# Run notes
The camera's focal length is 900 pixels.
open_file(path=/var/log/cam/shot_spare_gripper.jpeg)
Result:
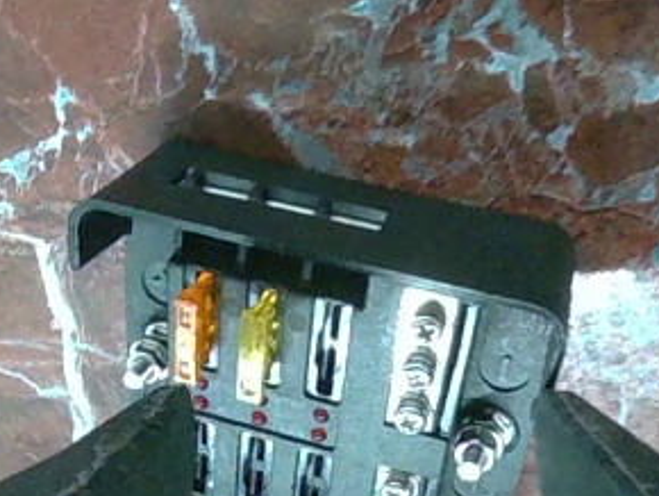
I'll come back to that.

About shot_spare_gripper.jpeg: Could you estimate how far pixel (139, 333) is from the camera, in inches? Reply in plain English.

It's roughly 7.2 inches from the lens.

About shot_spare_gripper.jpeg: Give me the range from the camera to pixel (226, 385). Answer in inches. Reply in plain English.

6.6 inches from the camera.

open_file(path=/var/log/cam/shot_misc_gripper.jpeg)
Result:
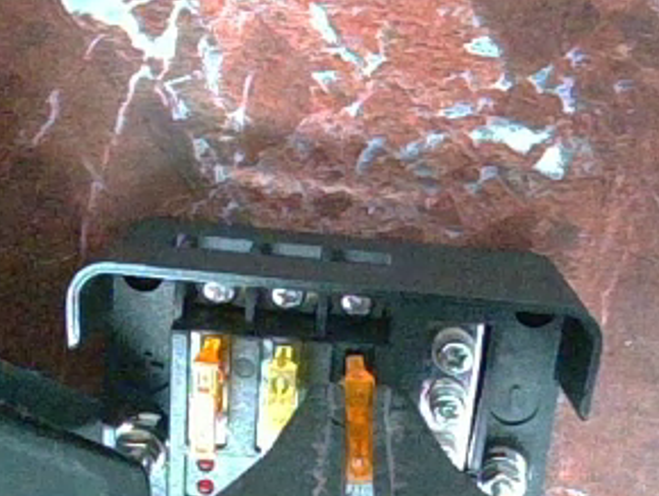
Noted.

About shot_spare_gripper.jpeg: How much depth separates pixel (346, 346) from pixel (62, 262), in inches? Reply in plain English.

Depth difference is 1.9 inches.

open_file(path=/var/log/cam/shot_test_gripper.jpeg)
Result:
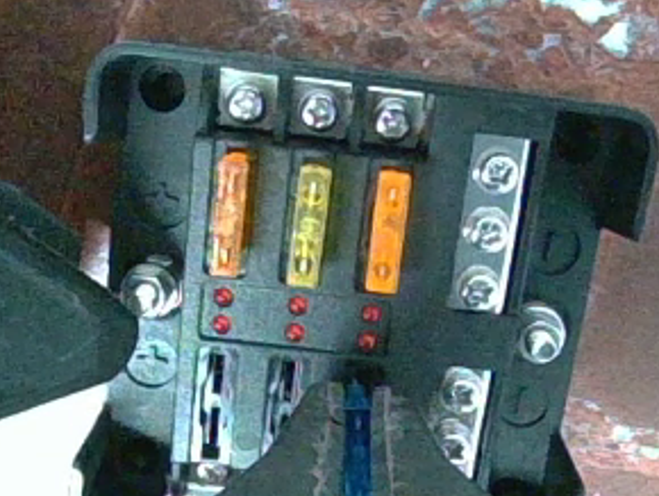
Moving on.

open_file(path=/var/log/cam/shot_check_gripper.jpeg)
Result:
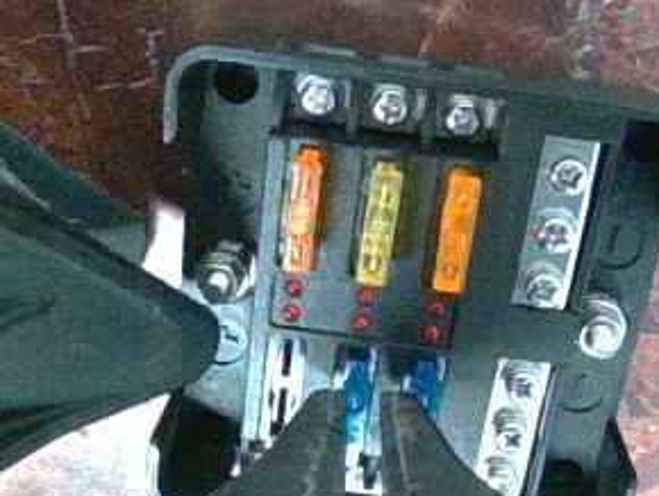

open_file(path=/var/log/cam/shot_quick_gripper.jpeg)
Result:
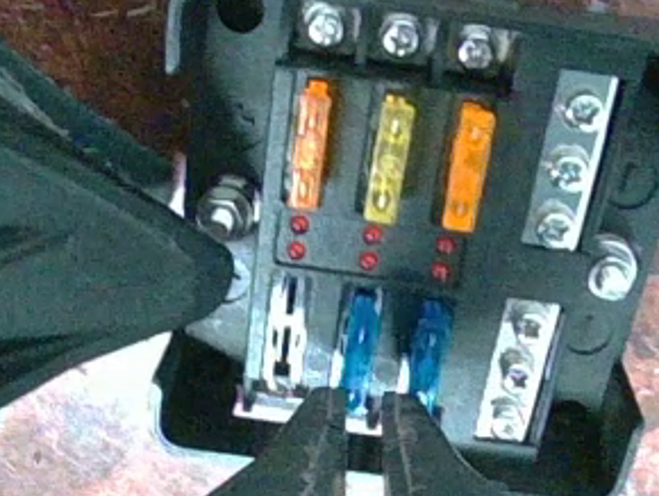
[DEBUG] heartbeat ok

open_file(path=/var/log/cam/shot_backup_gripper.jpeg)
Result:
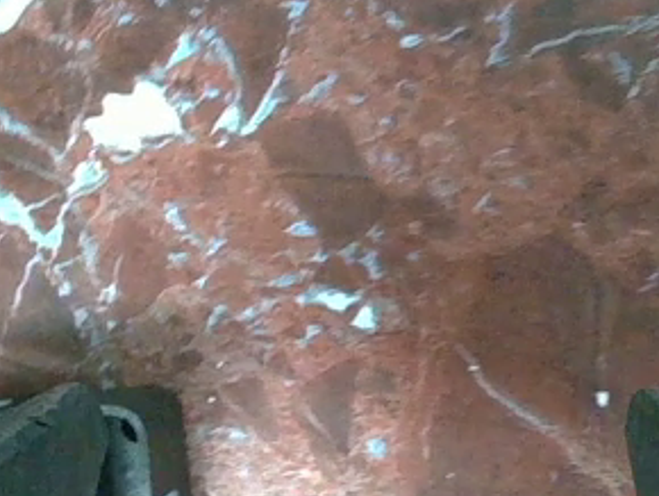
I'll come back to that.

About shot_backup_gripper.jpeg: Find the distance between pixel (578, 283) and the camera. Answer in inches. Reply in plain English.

The depth is 7.9 inches.

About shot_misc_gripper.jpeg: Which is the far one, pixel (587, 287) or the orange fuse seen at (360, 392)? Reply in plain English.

It would be pixel (587, 287).

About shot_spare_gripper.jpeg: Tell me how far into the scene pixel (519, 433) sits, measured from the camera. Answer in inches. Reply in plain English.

I'd say 6.5 inches.

